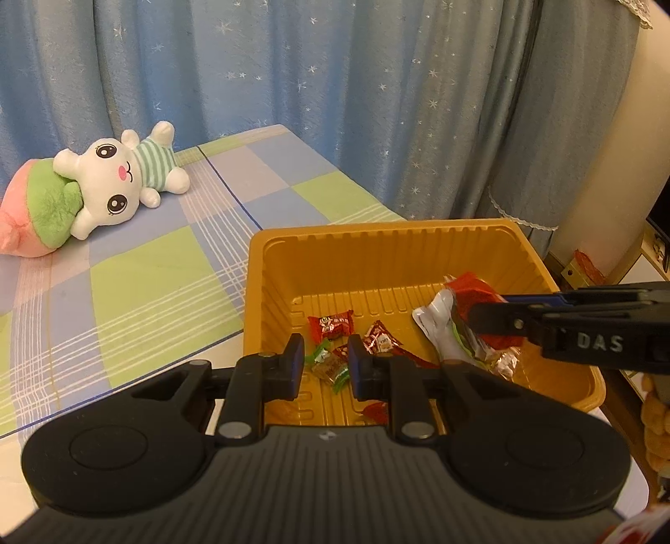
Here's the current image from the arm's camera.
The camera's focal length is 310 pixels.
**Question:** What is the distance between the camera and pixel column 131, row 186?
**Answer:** 35.0 cm

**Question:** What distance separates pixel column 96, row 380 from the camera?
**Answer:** 22.5 cm

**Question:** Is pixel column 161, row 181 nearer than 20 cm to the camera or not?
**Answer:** No

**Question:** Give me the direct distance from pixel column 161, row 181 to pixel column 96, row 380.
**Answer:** 28.6 cm

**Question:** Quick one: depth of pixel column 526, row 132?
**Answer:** 86.8 cm

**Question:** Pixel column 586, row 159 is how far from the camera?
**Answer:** 79.4 cm

